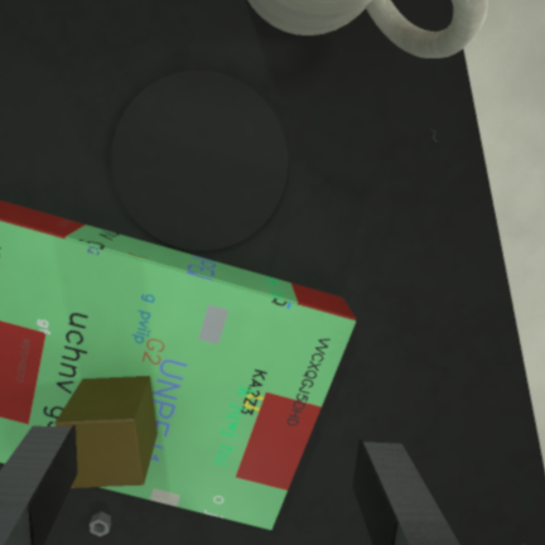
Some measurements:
* **the book at (128, 319) left-right offset from the gripper axis (cm):** 5.1 left
* **the nut at (97, 522) vertical displacement from gripper boresight, wrist camera (cm):** 16.5 down
* **end effector line-up move for pixel (415, 63) (cm):** 9.9 right; 13.0 up
* **gap fingertips the cube at (111, 430) (cm):** 9.4
* **sideways move to the nut at (97, 522) (cm):** 8.8 left
